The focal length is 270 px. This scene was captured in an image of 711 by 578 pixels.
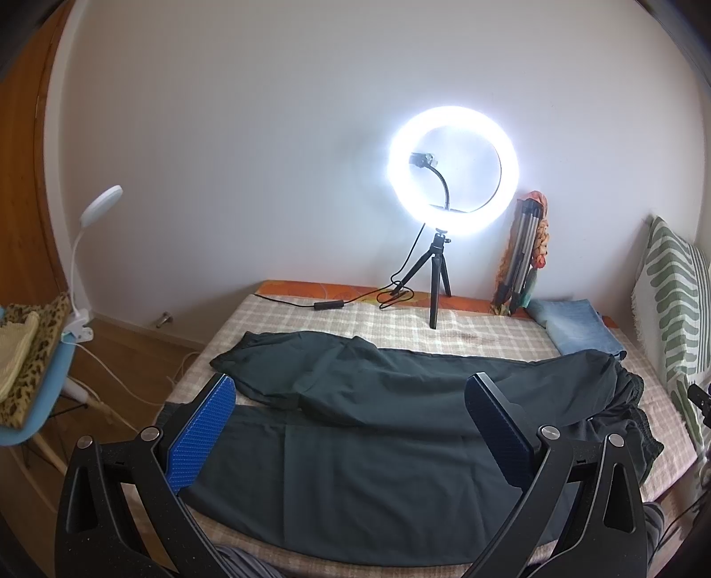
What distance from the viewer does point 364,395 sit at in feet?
1.192

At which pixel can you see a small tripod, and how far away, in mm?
(435,270), 530 mm

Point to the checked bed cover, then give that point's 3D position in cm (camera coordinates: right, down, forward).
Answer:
[467,334], at (23.6, 7.8, 52.3)

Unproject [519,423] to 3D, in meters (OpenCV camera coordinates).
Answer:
(0.052, 0.040, 0.067)

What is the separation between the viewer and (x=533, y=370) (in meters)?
0.413

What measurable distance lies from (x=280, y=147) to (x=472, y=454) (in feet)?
2.128

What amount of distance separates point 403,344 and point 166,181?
709mm

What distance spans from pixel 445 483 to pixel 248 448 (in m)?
0.241

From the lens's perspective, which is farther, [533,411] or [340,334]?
[340,334]

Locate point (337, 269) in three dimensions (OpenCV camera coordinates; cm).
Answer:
(-3.4, -6.2, 65.2)

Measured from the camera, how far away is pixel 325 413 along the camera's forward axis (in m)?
0.331

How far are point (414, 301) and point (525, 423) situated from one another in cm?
57.1

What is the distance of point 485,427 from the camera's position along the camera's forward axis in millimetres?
83

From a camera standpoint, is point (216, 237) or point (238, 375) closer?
point (238, 375)

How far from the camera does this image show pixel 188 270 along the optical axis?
69.3 centimetres

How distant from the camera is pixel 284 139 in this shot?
1.645 ft

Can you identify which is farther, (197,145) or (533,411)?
(197,145)

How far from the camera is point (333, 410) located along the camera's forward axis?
0.334 m

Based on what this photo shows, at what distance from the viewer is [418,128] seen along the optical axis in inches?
15.71
